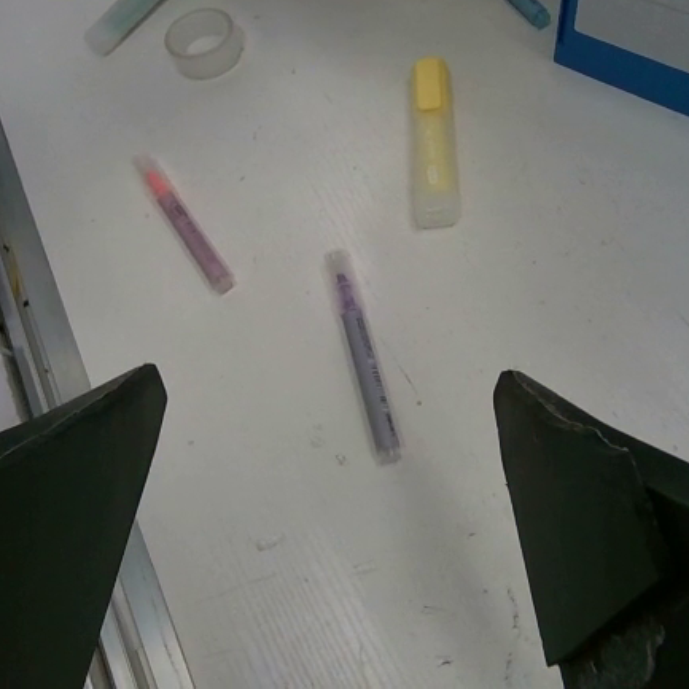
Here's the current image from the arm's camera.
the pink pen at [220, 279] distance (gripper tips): 22.2 cm
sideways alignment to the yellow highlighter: right 5.2 cm
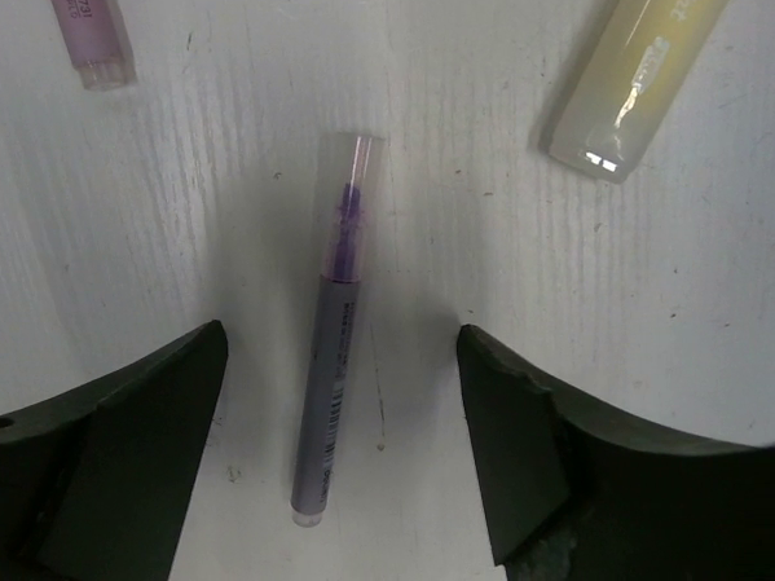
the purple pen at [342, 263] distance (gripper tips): 2.4 cm
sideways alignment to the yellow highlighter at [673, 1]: right 7.9 cm
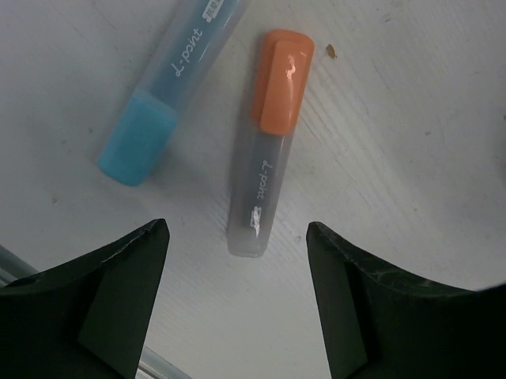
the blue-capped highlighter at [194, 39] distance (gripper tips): 8.6 cm
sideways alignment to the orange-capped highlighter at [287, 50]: right 2.2 cm
